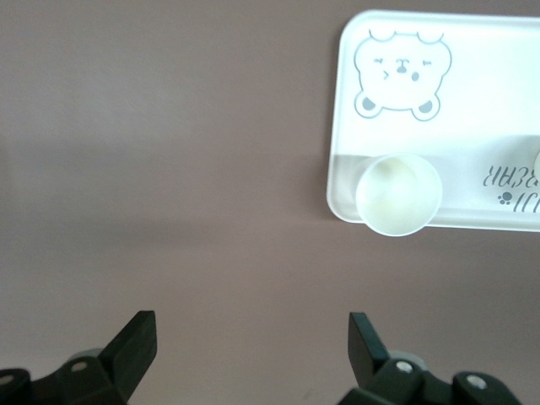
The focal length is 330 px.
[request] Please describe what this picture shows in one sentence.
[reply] A white cup rests at the edge of a white tray decorated with a cartoon bear, on a plain brownish-grey surface, with two black gripper fingers visible at the bottom.
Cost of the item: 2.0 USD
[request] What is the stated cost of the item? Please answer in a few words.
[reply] 2.0 USD
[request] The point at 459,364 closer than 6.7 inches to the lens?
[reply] No
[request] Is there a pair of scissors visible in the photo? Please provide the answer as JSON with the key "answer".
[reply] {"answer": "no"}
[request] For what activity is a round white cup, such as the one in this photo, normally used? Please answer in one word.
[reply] Drinking
